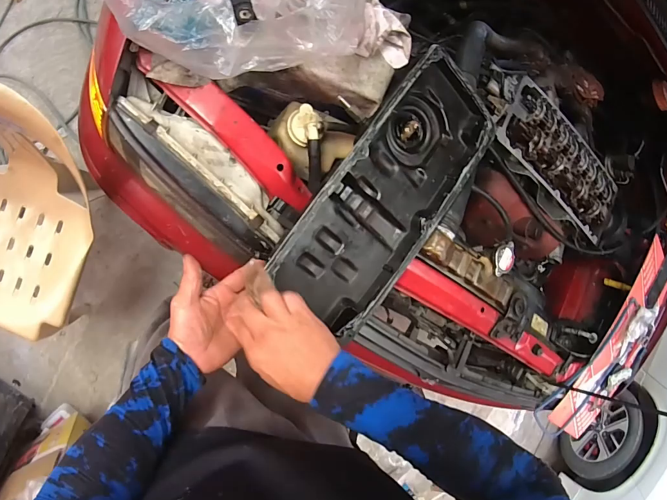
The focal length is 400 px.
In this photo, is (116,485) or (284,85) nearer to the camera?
(116,485)

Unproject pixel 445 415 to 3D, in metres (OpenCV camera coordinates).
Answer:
(0.113, 0.153, 0.347)

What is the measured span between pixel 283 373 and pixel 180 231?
0.33 m

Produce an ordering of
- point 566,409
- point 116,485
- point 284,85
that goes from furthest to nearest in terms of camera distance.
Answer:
1. point 566,409
2. point 284,85
3. point 116,485

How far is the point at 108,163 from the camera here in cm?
54.9

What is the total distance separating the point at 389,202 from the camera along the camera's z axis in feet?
1.74

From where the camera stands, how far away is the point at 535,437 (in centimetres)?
206.5

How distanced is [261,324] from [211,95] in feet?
0.98

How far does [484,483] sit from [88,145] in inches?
28.02

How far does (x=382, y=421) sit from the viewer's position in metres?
0.35

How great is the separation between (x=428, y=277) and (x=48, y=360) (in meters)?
1.16

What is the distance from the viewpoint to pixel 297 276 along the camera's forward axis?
1.622 feet

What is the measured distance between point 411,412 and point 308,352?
0.12m

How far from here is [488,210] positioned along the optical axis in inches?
30.68

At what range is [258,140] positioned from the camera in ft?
1.59

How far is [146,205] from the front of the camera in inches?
23.17

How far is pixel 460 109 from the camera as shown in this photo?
54.1 cm

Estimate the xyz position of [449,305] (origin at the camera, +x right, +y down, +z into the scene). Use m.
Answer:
(0.193, 0.085, 0.628)

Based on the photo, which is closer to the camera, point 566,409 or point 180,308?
point 180,308

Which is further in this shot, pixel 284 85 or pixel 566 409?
pixel 566 409

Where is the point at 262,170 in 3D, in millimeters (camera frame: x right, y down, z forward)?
(-88, -103, 496)

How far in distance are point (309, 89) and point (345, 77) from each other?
0.197ft

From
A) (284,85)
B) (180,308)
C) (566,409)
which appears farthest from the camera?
(566,409)
